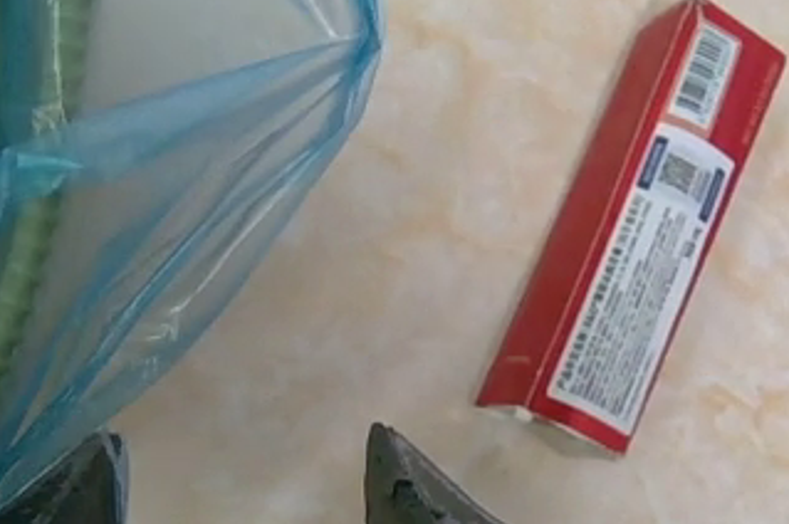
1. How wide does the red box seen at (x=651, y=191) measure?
5.9 centimetres
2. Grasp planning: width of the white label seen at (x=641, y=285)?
3.6 centimetres
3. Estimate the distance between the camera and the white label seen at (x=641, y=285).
36.4 centimetres
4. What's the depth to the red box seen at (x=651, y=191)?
37.2 centimetres
